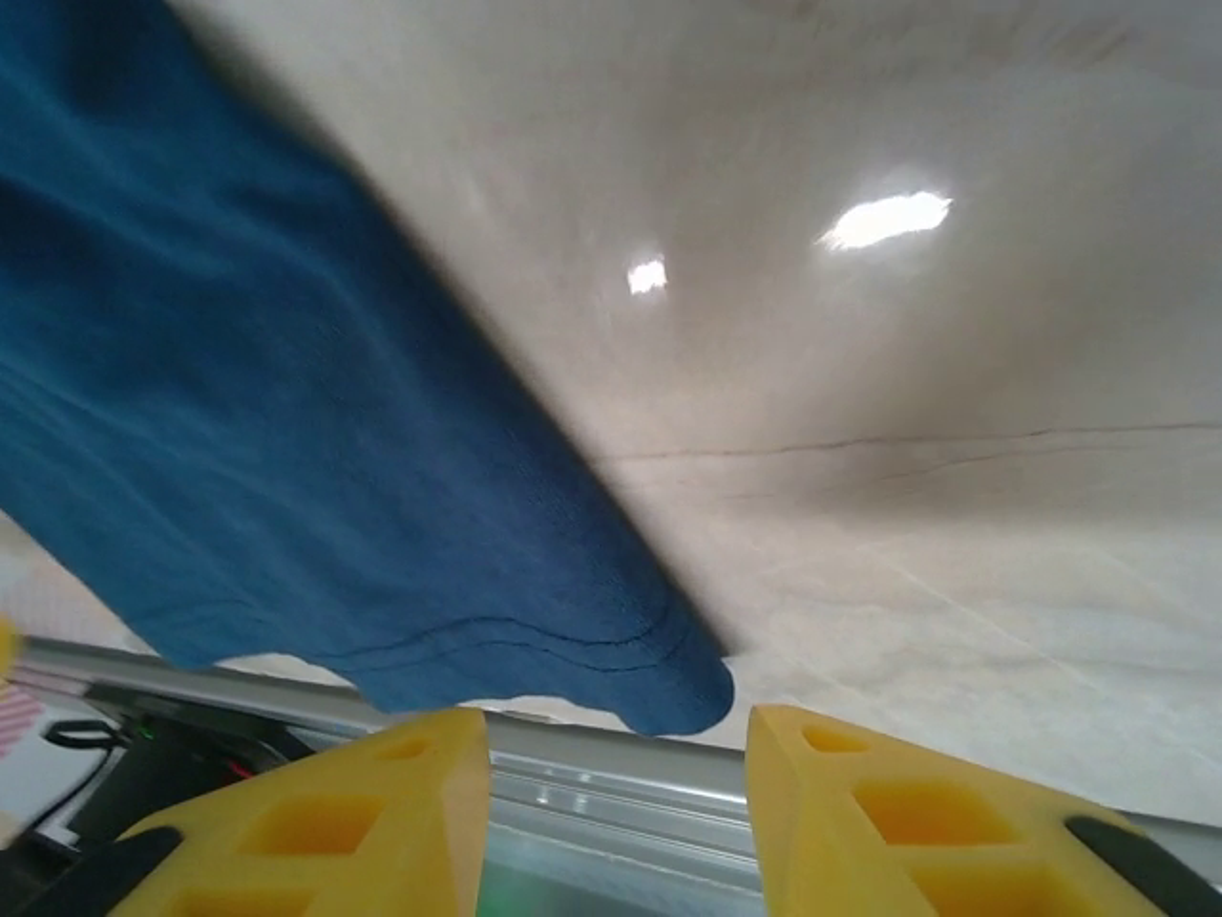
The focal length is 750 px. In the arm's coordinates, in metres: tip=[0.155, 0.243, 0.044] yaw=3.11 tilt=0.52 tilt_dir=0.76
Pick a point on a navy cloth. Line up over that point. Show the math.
Navy cloth: pixel (270, 440)
Going straight down, the gripper lands at: (701, 524)
Error right in the image: about -0.070 m
Error up in the image: about 0.005 m
Image right, in the arm's axes = (cos(yaw), sin(yaw)) = (cos(3.11), sin(3.11)) = (-1.000, 0.032)
Image up, in the arm's axes = (-sin(yaw), cos(yaw)) = (-0.032, -1.000)
Move = error right * image right + error up * image up = -0.070 * (-1.000, 0.032) + 0.005 * (-0.032, -1.000) = (0.070, -0.007) m
Target = tip + move = (0.155, 0.243) + (0.070, -0.007) = (0.225, 0.236) m
Distance to move = sqrt(0.070^2 + (-0.007)^2) = 0.070 m
Already lined up (within 0.02 m)? 0.070 >= 0.02, so no
